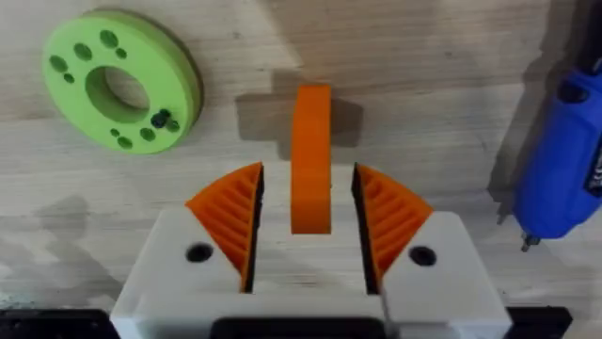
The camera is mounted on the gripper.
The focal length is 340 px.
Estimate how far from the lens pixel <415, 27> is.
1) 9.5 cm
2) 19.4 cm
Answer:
2) 19.4 cm
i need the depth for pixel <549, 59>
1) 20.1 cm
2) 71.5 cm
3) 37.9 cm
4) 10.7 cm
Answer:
1) 20.1 cm
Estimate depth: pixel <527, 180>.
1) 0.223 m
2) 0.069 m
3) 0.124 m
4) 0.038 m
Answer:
1) 0.223 m
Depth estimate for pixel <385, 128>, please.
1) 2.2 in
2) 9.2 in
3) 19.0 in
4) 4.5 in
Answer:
2) 9.2 in
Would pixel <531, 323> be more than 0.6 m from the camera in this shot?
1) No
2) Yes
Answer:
1) No
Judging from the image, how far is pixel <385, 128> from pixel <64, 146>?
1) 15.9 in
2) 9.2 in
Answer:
2) 9.2 in
